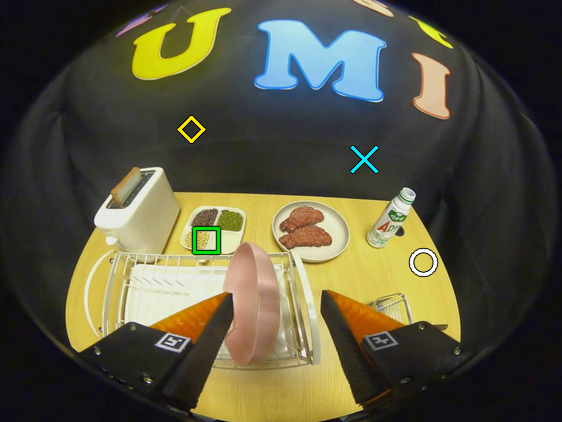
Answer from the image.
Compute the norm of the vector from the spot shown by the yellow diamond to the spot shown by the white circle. about 0.770 m
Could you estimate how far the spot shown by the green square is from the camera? about 0.425 m
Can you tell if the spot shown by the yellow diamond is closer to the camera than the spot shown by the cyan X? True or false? true
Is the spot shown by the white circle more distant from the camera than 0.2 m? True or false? true
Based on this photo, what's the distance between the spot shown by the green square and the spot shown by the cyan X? about 0.516 m
